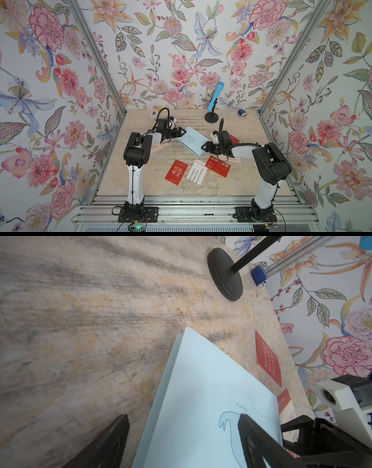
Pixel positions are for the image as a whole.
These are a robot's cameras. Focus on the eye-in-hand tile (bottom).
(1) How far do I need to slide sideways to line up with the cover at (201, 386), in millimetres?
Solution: 18 millimetres right
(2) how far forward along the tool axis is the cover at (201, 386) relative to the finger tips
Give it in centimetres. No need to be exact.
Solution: 5 centimetres
